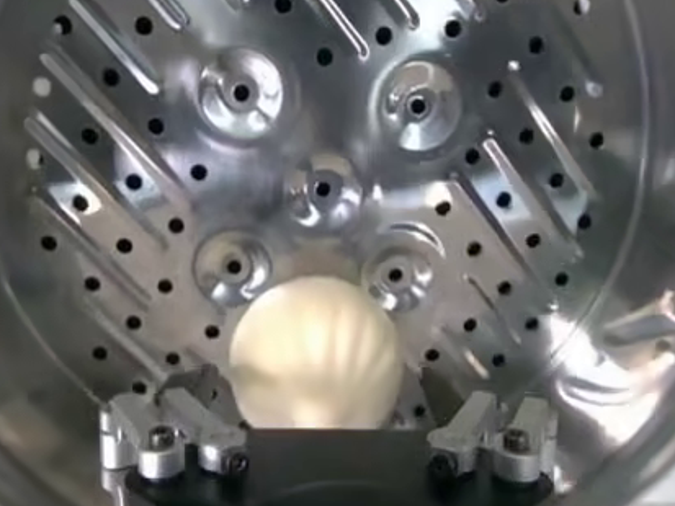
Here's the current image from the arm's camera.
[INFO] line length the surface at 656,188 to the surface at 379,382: 0.143 m
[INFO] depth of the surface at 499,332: 0.262 m
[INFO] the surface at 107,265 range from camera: 0.232 m
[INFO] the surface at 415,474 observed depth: 0.149 m
